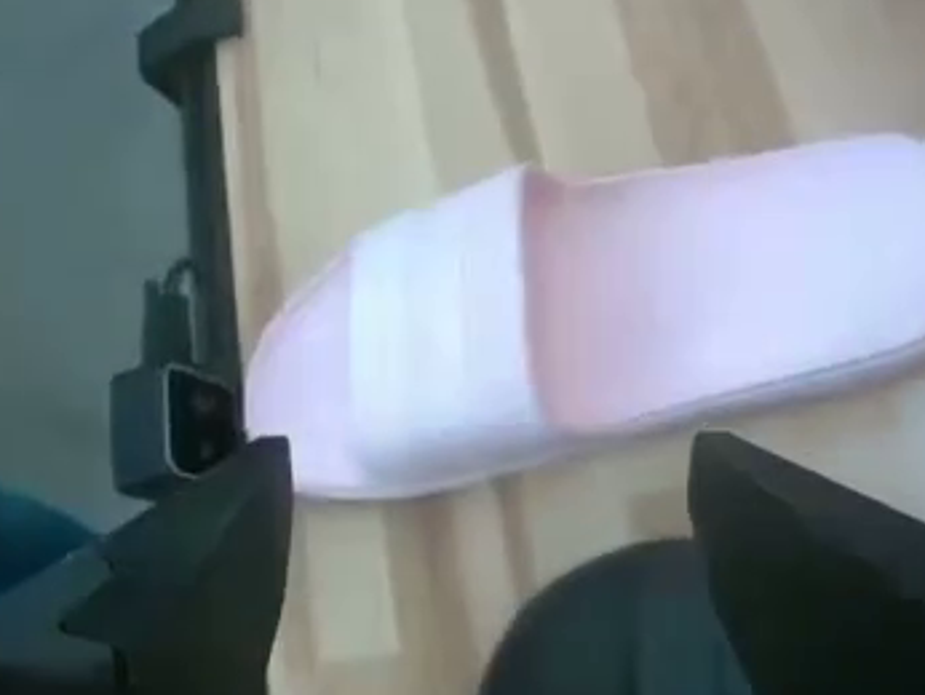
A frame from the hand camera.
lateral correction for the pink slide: right
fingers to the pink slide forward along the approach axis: 18.4 centimeters
